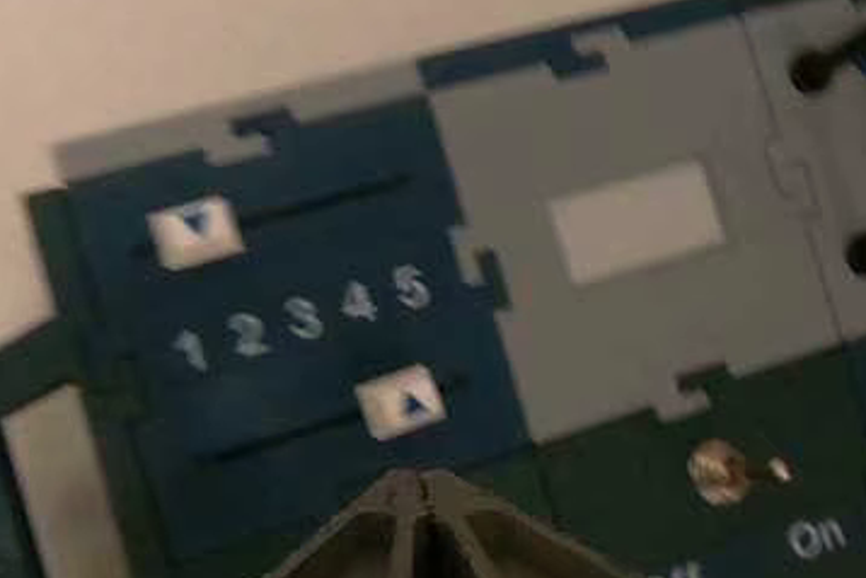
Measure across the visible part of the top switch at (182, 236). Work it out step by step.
Real size ~ 2.1 cm
Edges: (153, 245), (235, 222)
Size in the image = sqrt((235 - 153)**2 + (245 - 222)**2) = 85 px
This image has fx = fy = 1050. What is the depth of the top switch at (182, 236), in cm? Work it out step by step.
Depth = focal length * real size / size in the image = 1050 * 2.1 / 85 = 25.9 cm
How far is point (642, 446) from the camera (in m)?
0.29
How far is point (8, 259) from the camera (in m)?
0.34
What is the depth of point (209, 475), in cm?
26.8
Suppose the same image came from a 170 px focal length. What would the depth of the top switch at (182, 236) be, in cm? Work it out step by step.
Depth = focal length * real size / size in the image = 170 * 2.1 / 85 = 4.2 cm
